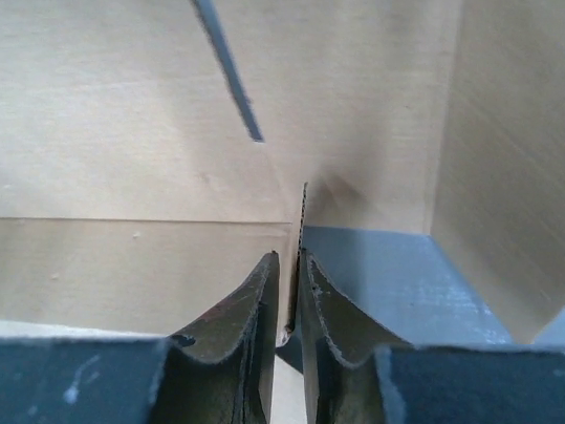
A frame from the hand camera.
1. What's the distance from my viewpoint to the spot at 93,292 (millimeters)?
219 mm or so.
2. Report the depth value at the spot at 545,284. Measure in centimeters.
I'd estimate 12.7 cm.
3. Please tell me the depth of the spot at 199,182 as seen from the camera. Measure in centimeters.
Roughly 18.9 cm.
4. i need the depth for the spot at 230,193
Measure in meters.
That's 0.193 m.
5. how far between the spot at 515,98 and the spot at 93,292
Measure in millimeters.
About 210 mm.
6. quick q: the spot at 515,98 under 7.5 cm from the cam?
no
